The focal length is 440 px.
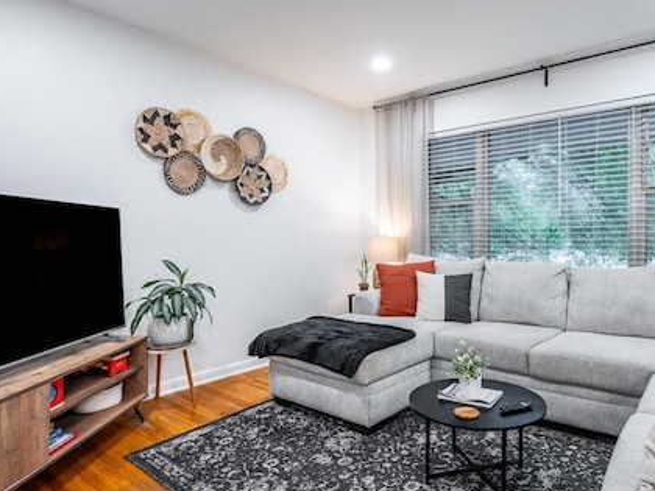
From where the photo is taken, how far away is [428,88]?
4.30 m

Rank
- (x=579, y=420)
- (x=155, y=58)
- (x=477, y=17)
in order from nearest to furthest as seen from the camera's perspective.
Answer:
(x=579, y=420) < (x=477, y=17) < (x=155, y=58)

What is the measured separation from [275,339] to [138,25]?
7.68 feet

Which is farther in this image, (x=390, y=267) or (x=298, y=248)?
(x=298, y=248)

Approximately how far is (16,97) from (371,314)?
105 inches

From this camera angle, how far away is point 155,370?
3388 millimetres

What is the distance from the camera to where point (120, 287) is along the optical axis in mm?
2897

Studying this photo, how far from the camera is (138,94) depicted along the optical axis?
130 inches

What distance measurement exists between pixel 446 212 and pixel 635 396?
8.46 feet

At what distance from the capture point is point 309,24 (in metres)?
3.06

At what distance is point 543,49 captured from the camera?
10.8 ft

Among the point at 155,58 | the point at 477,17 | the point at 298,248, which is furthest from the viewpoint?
the point at 298,248

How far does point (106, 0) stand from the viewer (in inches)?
116

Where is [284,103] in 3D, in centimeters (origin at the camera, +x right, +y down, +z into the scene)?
(-37, -132, 421)

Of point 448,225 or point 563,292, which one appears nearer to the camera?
point 563,292

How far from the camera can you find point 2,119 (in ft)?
9.08

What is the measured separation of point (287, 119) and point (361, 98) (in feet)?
2.93

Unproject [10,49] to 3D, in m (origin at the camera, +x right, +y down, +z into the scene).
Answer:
(-1.75, -1.11, 2.80)

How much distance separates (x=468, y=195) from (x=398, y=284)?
1339 millimetres

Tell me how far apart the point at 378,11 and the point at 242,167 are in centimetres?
164

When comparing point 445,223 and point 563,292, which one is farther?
point 445,223

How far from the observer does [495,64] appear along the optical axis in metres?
3.64

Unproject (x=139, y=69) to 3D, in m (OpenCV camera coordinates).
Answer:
(-1.27, -1.22, 3.30)
